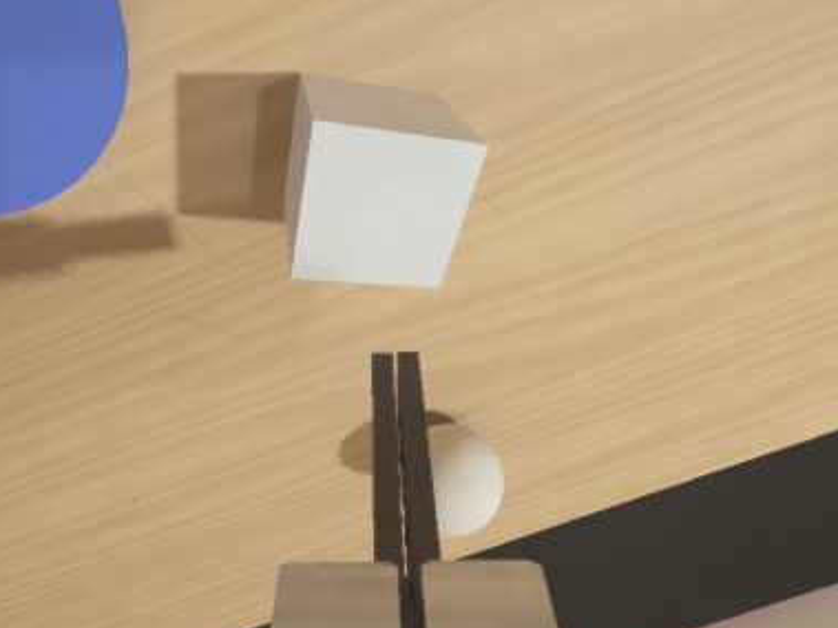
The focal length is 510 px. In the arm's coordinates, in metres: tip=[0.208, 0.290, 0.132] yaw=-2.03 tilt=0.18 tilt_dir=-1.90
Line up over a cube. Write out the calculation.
Cube: pixel (376, 182)
Going straight down, the gripper lands at: (346, 213)
Offset right in the image ≈ 0.002 m
Offset up in the image ≈ 0.025 m
Image right, in the arm's axes = (cos(yaw), sin(yaw)) = (cos(-2.03), sin(-2.03)) = (-0.443, -0.896)
Image up, in the arm's axes = (-sin(yaw), cos(yaw)) = (0.896, -0.443)
Move = offset right × image right + offset up × image up = 0.002 × (-0.443, -0.896) + 0.025 × (0.896, -0.443) = (0.022, -0.013) m
Target = tip + move = (0.208, 0.290) + (0.022, -0.013) = (0.230, 0.277) m
Distance to move = √(0.022² + (-0.013)²) = 0.026 m
Lined up before the move (within 0.02 m)? 0.026 ≥ 0.02, so no
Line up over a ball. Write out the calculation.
Ball: pixel (463, 478)
Going straight down, the gripper lands at: (346, 213)
Offset right in the image ≈ 0.033 m
Offset up in the image ≈ -0.091 m
Image right, in the arm's axes = (cos(yaw), sin(yaw)) = (cos(-2.03), sin(-2.03)) = (-0.443, -0.896)
Image up, in the arm's axes = (-sin(yaw), cos(yaw)) = (0.896, -0.443)
Move = offset right × image right + offset up × image up = 0.033 × (-0.443, -0.896) + (-0.091) × (0.896, -0.443) = (-0.096, 0.011) m
Target = tip + move = (0.208, 0.290) + (-0.096, 0.011) = (0.112, 0.301) m
Distance to move = √((-0.096)² + 0.011²) = 0.097 m
Lined up before the move (within 0.02 m)? 0.097 ≥ 0.02, so no
